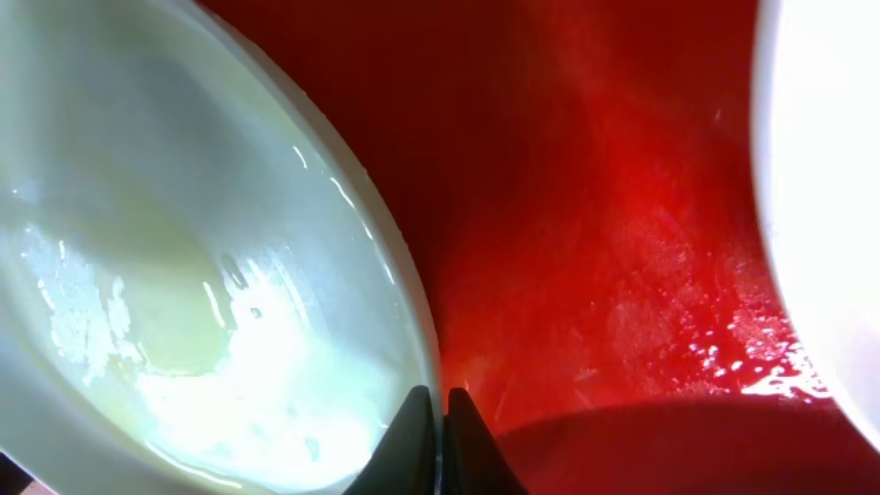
<question>Which way should the green plate near <206, 275> slide to get farther from the centre of the photo, left or right?</question>
<answer>Left.</answer>
<question>Which way should the cream plate near <832, 206> slide to reach the farther side edge of the photo, right or left?</question>
<answer>Left.</answer>
